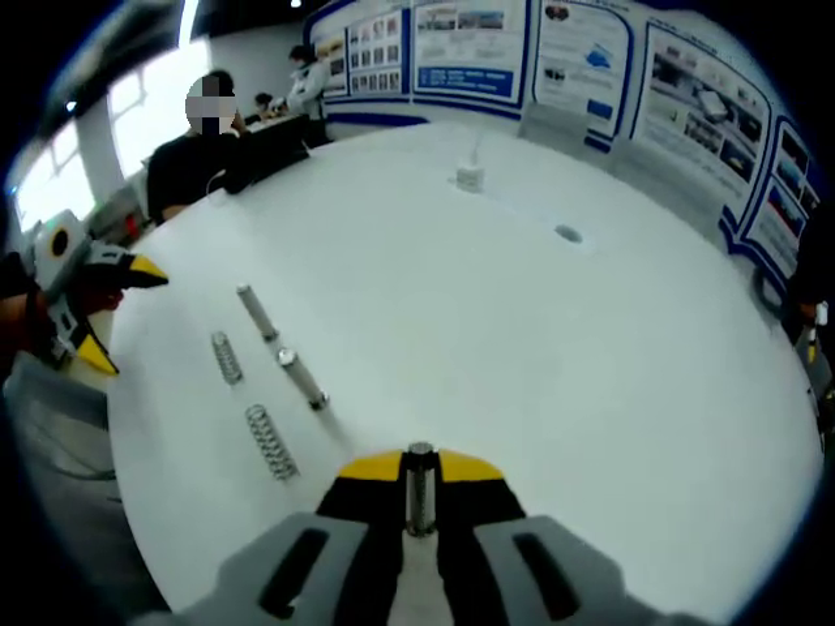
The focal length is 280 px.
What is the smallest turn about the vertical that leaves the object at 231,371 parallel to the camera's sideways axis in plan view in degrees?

46 degrees

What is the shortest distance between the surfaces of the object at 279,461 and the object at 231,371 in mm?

35mm

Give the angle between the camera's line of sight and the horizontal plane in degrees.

48 degrees

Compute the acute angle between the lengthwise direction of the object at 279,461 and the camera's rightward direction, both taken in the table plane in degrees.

49 degrees

